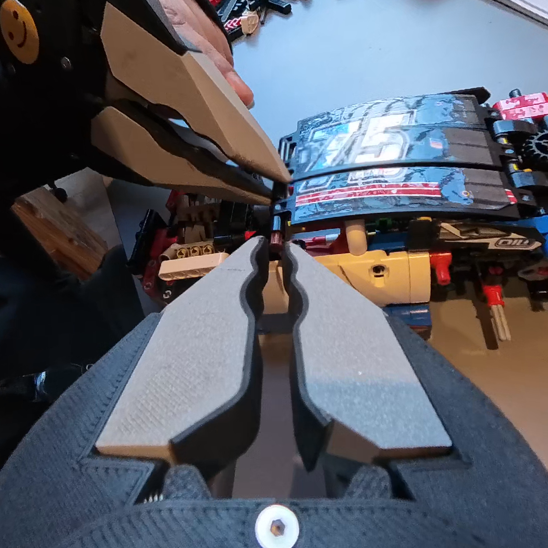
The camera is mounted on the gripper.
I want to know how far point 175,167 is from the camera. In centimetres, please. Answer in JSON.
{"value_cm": 16.7}

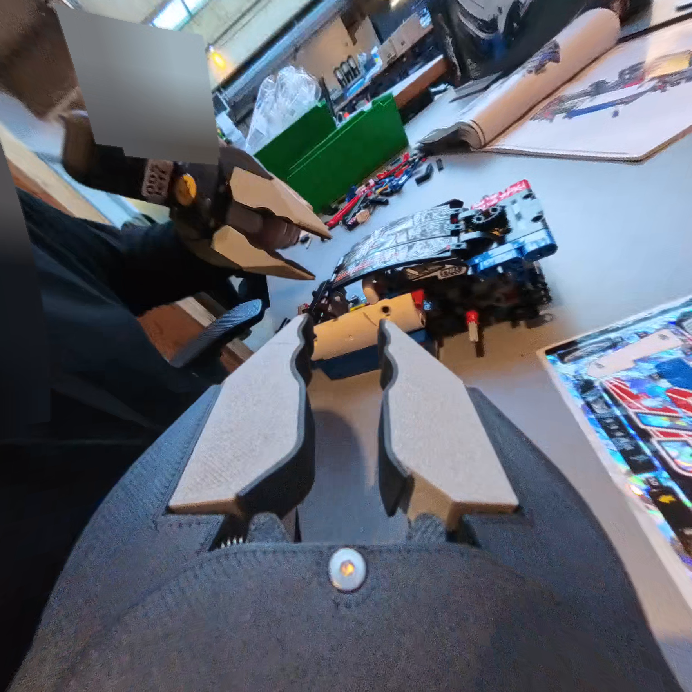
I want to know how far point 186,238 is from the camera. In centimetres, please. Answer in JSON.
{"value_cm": 28.3}

